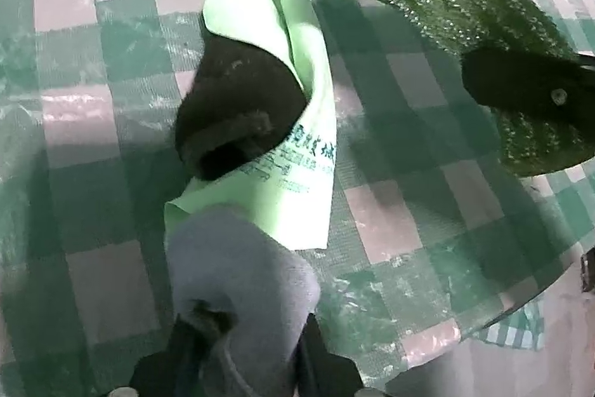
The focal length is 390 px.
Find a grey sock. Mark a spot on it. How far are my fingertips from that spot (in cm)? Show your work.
Where the fingertips would meet: pixel (242, 323), depth ≈ 13.1 cm
Grey sock: pixel (240, 288), depth ≈ 10.1 cm
Ahead = object depth − fingertip depth = 10.1 − 13.1 = -3.0 cm
Right of the fingertips ≈ -0.1 cm
Down from the fingertips ≈ -1.7 cm
Total distance = √(ahead² + right² + down²) = √((-3.0)² + (-0.1)² + (-1.7)²) = 3.4 cm
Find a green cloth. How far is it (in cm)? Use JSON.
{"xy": [261, 4], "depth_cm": 15.0}
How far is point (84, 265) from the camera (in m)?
0.140
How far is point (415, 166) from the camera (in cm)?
17.8
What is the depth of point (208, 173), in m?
0.124
